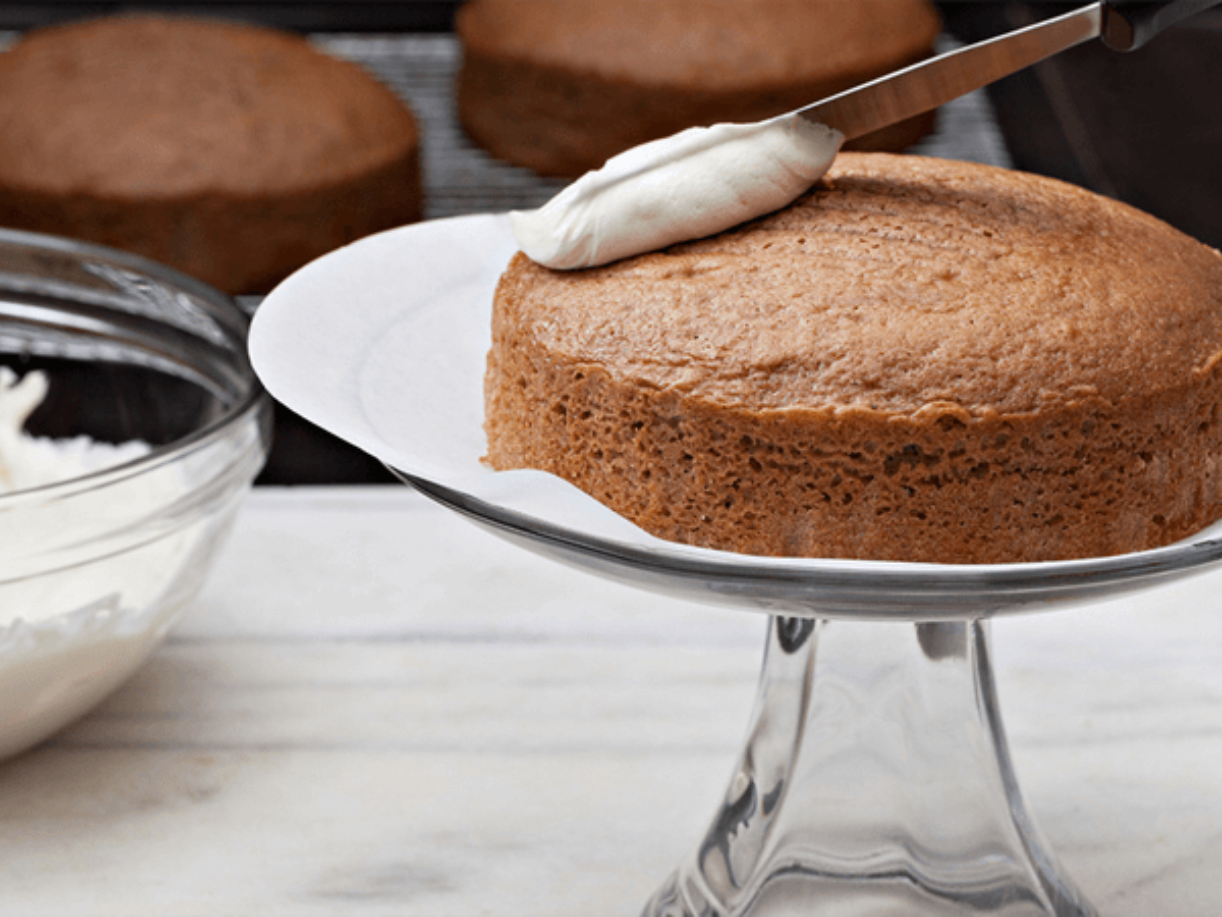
Seen from the camera, the glass bowl rim near 56,488 lies at a depth of 65.8 cm.
The range from the camera to the white frosting dollop near 677,192 is 56.1 cm.
The picture puts pixel 21,82 at a depth of 107.4 cm.
The picture puts pixel 866,769 at a depth of 63.1 cm.
The 3D distance between the white frosting dollop near 677,192 and pixel 312,304 comes to 9.4 cm.
In camera coordinates, pixel 68,78 has a depth of 107.3 cm.
Taking depth into account, the glass bowl rim near 56,488 and pixel 866,769 are 22.0 cm apart.
As far as I can tell, pixel 312,304 is 59.6 cm from the camera.
